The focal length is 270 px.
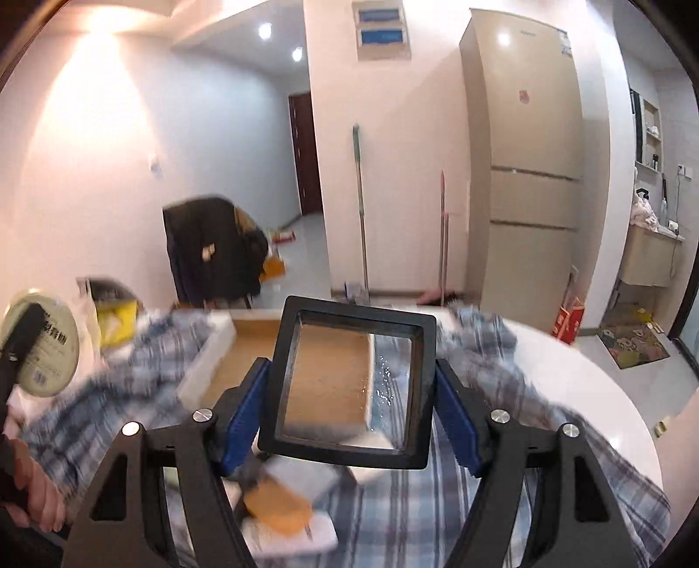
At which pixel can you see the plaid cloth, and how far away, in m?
(481, 363), 0.300 m

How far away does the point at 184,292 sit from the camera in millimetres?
1481

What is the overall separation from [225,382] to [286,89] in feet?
15.247

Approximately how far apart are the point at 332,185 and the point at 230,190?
154.3 cm

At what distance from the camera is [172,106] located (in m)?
1.478

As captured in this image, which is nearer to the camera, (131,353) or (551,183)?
(131,353)

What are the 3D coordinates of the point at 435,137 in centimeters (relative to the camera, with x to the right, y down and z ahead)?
(50.8, -89.9, 132.6)

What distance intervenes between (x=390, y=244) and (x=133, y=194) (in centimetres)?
186.1

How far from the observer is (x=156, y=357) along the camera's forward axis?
0.369m

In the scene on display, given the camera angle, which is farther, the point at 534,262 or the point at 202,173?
the point at 202,173

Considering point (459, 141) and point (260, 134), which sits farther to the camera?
point (260, 134)

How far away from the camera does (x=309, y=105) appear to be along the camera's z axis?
3490 mm

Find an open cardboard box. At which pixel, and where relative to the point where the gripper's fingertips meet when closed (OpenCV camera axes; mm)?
(245, 345), offset (-170, 52, 284)

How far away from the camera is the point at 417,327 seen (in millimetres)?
118

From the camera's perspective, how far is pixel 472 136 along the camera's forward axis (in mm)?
1205

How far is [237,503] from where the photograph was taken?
17.5cm

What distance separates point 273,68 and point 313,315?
13.542 feet

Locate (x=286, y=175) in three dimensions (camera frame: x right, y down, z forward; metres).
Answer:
(-0.952, -1.782, 3.788)

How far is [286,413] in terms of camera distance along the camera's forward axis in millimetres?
100
